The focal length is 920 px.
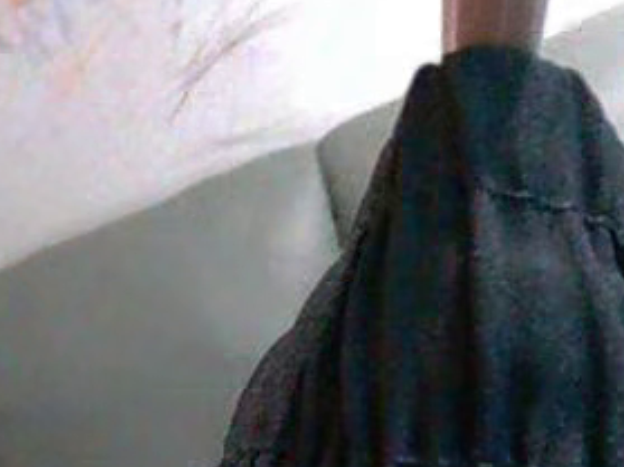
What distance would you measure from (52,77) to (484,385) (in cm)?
117.6

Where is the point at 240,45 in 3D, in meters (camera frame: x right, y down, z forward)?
(-0.086, -0.227, 1.161)

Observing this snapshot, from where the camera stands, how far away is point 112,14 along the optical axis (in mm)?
1156

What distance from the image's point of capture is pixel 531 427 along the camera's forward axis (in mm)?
69

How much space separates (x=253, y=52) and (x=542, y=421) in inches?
44.13

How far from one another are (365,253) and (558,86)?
2.4 cm

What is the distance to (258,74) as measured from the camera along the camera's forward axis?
1.170m

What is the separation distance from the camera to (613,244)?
0.078 meters

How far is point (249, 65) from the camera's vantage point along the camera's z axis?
45.97 inches

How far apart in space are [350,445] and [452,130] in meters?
0.030

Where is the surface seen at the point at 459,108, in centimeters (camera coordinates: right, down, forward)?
(1.3, -1.1, 8.2)

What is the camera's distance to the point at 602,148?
8.3 centimetres

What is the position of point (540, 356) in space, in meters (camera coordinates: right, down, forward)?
(0.018, 0.010, 0.071)

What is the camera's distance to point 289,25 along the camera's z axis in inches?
45.28

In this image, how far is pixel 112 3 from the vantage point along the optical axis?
115.2 centimetres

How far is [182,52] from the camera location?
1166 mm
